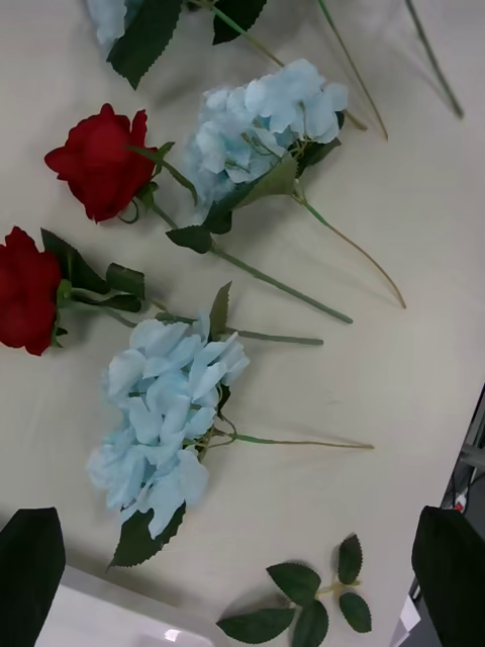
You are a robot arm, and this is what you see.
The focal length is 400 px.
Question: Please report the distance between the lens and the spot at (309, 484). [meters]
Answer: Roughly 0.392 m.

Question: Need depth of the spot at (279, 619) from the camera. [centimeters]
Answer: Depth: 36.7 cm.

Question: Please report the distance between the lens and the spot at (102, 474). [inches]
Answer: The camera is 12.5 in from the spot at (102, 474).

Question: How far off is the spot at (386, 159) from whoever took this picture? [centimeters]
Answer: About 45.0 cm.

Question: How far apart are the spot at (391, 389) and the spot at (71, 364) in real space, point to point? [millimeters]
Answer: Approximately 324 mm.

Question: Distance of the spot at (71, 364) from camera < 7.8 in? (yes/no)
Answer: No.

